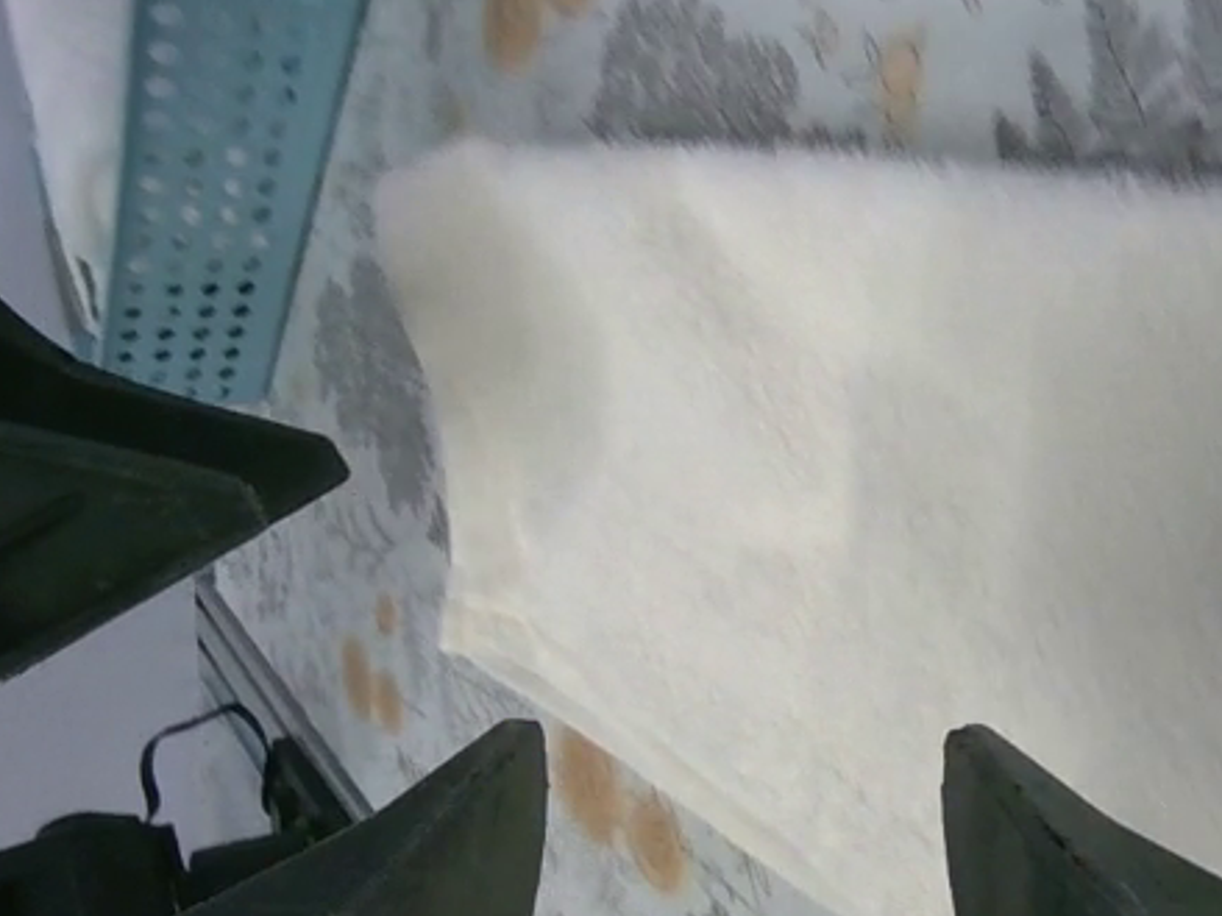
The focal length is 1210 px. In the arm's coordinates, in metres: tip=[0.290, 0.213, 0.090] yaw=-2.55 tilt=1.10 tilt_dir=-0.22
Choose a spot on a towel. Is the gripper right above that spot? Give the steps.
Towel: pixel (1028, 452)
Spot straight below the gripper: (1177, 646)
Gap right in the image ≈ -0.031 m
Gap up in the image ≈ 0.031 m
Image right, in the arm's axes = (cos(yaw), sin(yaw)) = (cos(-2.55), sin(-2.55)) = (-0.830, -0.558)
Image up, in the arm's axes = (-sin(yaw), cos(yaw)) = (0.558, -0.830)
Move = gap right · image right + gap up · image up = -0.031 · (-0.830, -0.558) + 0.031 · (0.558, -0.830) = (0.043, -0.008) m
Target = tip + move = (0.290, 0.213) + (0.043, -0.008) = (0.333, 0.205) m
Length of the move = √(0.043² + (-0.008)²) = 0.044 m
Lined up (within 0.02 m)? 0.044 ≥ 0.02, so no
